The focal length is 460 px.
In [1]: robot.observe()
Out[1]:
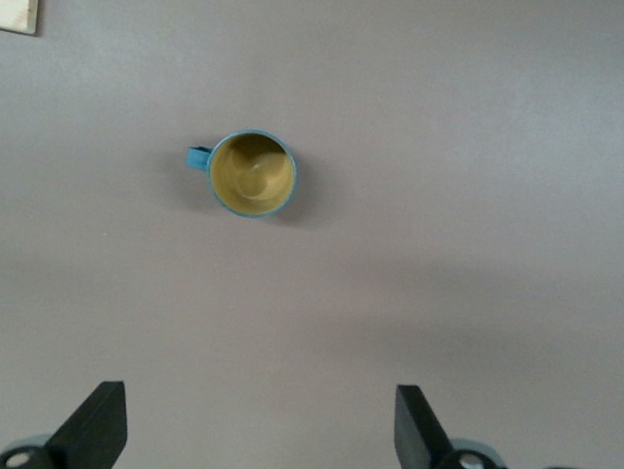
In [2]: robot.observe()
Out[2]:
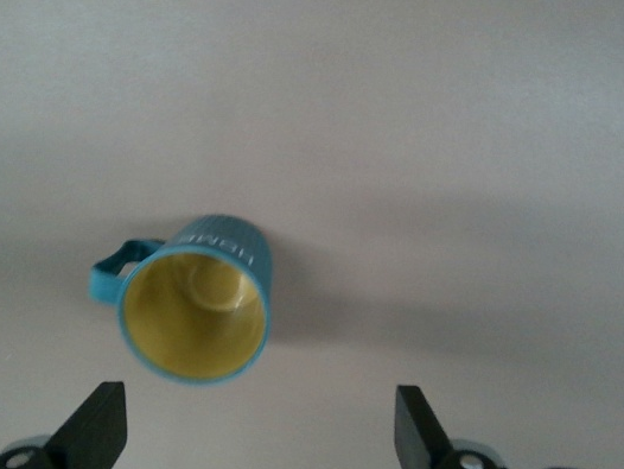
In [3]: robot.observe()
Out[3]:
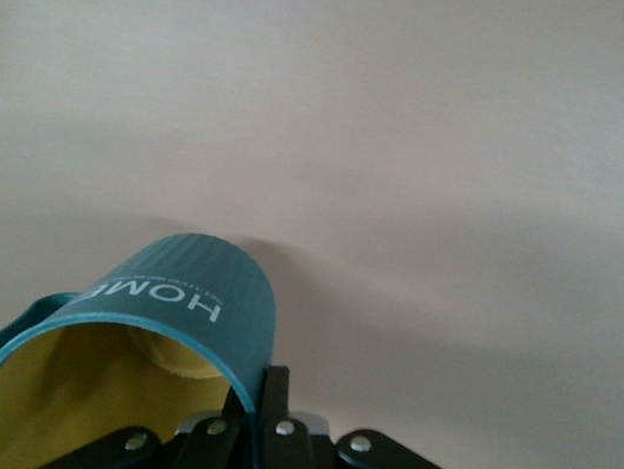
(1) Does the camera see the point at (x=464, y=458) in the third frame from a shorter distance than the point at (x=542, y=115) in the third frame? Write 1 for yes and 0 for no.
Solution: 0
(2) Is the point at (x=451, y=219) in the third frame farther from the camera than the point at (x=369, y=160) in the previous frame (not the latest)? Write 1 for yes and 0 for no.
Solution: 0
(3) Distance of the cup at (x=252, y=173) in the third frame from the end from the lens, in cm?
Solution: 51.2 cm
